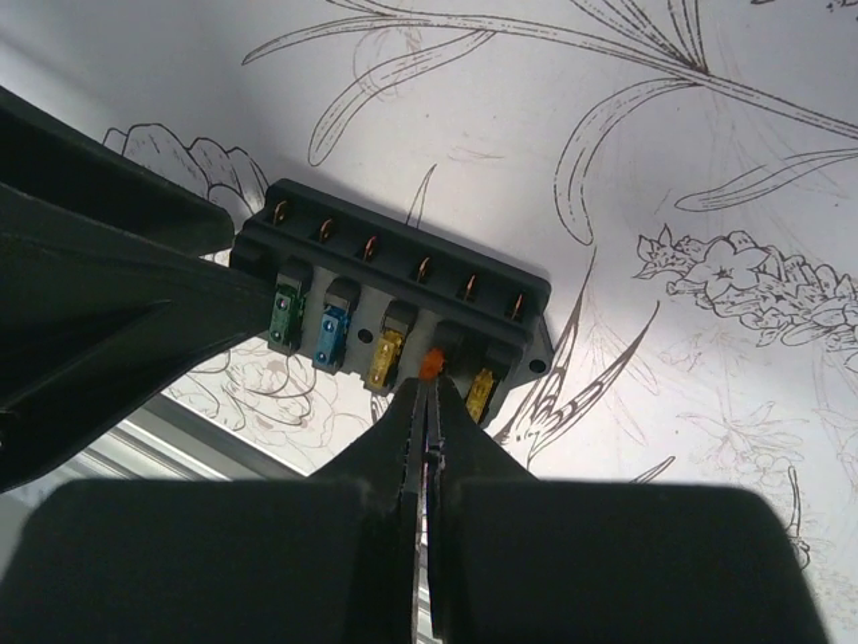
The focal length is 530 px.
<question>Determine how far the end effector tips are from the orange fuse at (432, 362). (Unit: centimeters) A rough figure will do.</question>
<answer>1cm</answer>
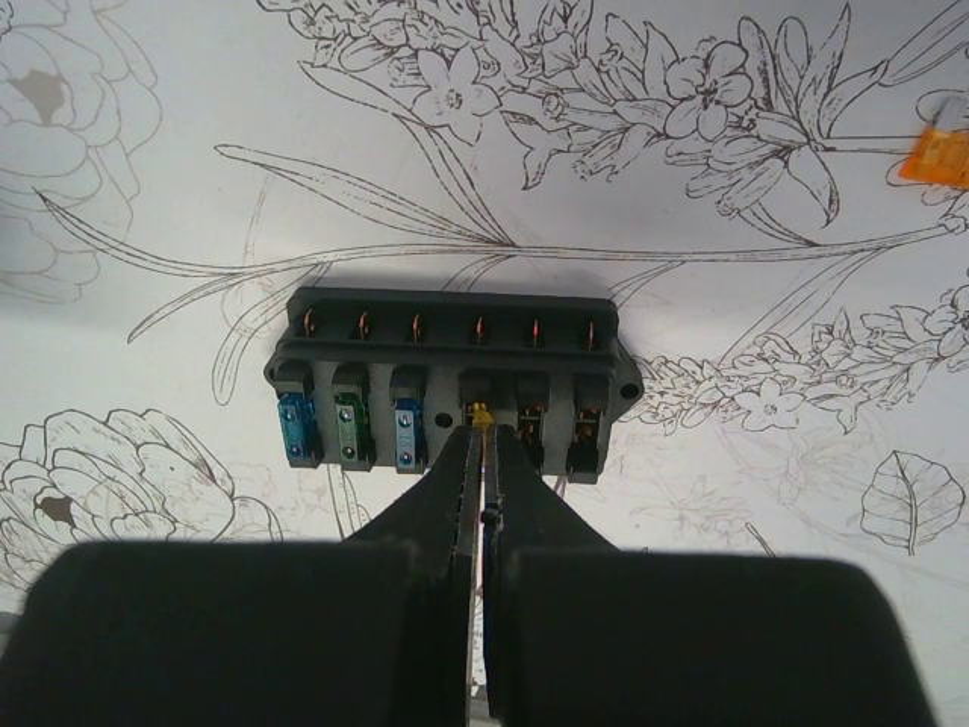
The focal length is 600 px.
<question>Determine how far the end effector tips are from the fuse box at (454, 356).
[A] 2cm
[B] 1cm</question>
<answer>[A]</answer>
